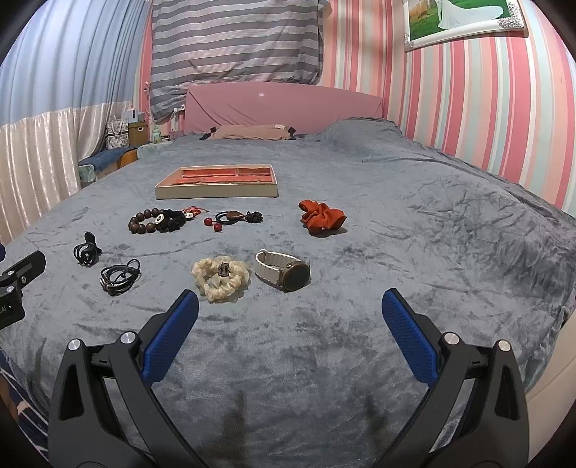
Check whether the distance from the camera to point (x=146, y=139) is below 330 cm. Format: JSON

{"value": true}

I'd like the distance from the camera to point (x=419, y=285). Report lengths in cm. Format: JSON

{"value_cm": 29.3}

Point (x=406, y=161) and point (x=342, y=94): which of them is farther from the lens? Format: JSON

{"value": "point (x=342, y=94)"}

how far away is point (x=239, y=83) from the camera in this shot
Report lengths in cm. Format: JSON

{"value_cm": 180.1}

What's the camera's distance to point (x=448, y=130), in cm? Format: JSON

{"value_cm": 110.8}

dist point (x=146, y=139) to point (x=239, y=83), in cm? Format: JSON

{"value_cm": 119.3}

